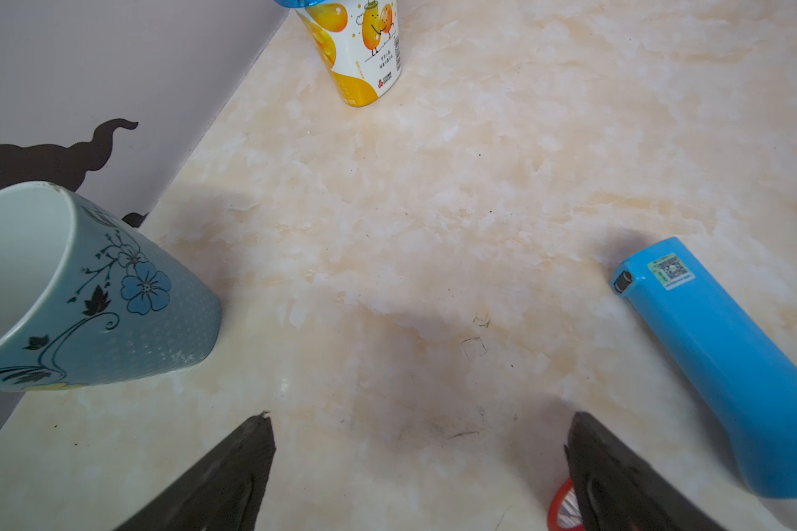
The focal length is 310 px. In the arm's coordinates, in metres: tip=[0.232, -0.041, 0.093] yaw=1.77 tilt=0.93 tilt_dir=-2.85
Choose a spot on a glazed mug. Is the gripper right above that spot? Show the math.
Glazed mug: pixel (87, 309)
Where the gripper would land: (433, 430)
Offset right in the picture ≈ -0.134 m
Offset up in the picture ≈ 0.043 m
Picture right, in the arm's axes = (cos(yaw), sin(yaw)) = (cos(1.77), sin(1.77)) = (-0.198, 0.980)
Picture up, in the arm's axes = (-sin(yaw), cos(yaw)) = (-0.980, -0.198)
Move = offset right · picture right + offset up · picture up = -0.134 · (-0.198, 0.980) + 0.043 · (-0.980, -0.198) = (-0.016, -0.140) m
Goal = tip + move = (0.232, -0.041) + (-0.016, -0.140) = (0.216, -0.181) m
Distance to move = √((-0.016)² + (-0.140)²) = 0.141 m
Lined up (within 0.02 m)? 0.141 ≥ 0.02, so no
